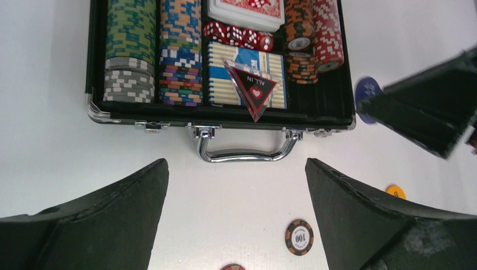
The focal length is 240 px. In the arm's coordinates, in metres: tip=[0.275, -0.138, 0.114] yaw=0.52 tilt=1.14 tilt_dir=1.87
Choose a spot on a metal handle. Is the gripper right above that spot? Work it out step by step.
Metal handle: at (232, 154)
Going straight down, the gripper lands at: (191, 173)
Offset right in the image ≈ 0.042 m
Offset up in the image ≈ 0.021 m
Image right, in the arm's axes = (cos(yaw), sin(yaw)) = (cos(0.52), sin(0.52)) = (0.868, 0.497)
Image up, in the arm's axes = (-sin(yaw), cos(yaw)) = (-0.497, 0.868)
Move = offset right * image right + offset up * image up = 0.042 * (0.868, 0.497) + 0.021 * (-0.497, 0.868) = (0.026, 0.039) m
New position = tip + move = (0.275, -0.138) + (0.026, 0.039) = (0.301, -0.099) m
Distance to move = sqrt(0.026^2 + 0.039^2) = 0.047 m
Lined up (within 0.02 m)? 0.047 >= 0.02, so no
